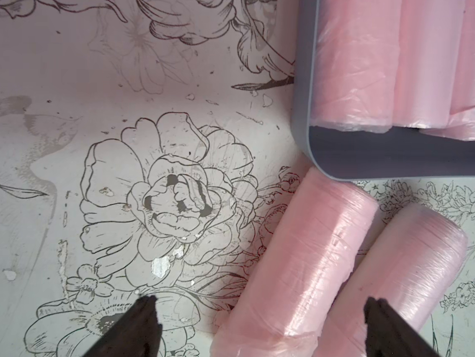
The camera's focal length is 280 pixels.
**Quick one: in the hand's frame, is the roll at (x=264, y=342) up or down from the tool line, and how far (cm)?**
down by 6.9 cm

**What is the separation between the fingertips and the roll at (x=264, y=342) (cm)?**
about 7.6 cm

